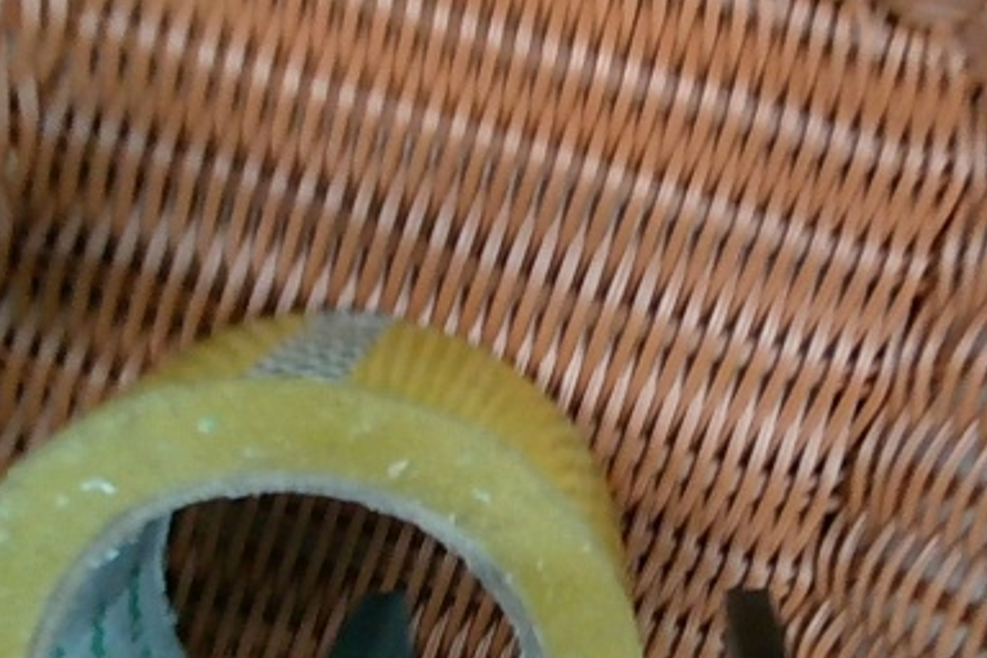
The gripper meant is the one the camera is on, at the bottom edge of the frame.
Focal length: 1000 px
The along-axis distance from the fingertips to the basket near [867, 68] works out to 4.0 centimeters.
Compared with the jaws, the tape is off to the left.
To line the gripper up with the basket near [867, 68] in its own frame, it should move 5.7 centimeters right and 9.7 centimeters up.
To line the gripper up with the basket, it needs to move 5.7 centimeters right.
